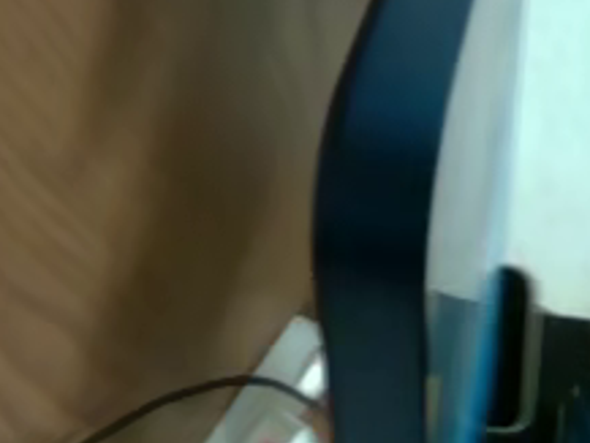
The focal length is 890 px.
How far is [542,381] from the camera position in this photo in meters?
0.235

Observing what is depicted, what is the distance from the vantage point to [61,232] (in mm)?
339

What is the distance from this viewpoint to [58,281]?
354 millimetres

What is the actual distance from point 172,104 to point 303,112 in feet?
0.385

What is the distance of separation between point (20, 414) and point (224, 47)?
0.592ft

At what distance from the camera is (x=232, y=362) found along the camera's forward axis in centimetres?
55.3

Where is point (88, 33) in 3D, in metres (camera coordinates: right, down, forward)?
(-0.071, -0.064, 0.293)

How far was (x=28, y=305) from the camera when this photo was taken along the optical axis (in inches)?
13.56

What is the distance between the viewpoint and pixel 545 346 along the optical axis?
0.240 meters

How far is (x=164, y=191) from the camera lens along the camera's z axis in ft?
1.274

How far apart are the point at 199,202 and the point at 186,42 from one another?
9.8 centimetres

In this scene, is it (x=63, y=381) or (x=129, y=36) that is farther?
(x=63, y=381)

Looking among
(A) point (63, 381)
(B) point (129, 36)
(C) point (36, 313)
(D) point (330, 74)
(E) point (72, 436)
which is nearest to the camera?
(B) point (129, 36)

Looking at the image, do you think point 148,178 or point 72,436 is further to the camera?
point 72,436

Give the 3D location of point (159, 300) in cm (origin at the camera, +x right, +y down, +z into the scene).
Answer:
(-6.7, 3.8, 43.4)

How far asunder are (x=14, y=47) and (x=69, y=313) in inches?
5.54

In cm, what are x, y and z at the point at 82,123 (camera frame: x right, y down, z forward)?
(-7.8, -3.6, 31.6)

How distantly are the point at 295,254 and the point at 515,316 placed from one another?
0.319 m

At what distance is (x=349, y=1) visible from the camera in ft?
1.456

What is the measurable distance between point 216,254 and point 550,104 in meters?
0.275

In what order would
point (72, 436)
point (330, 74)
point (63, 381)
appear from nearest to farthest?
point (63, 381)
point (72, 436)
point (330, 74)

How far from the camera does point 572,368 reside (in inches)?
9.39

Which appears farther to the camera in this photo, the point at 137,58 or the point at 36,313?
the point at 36,313
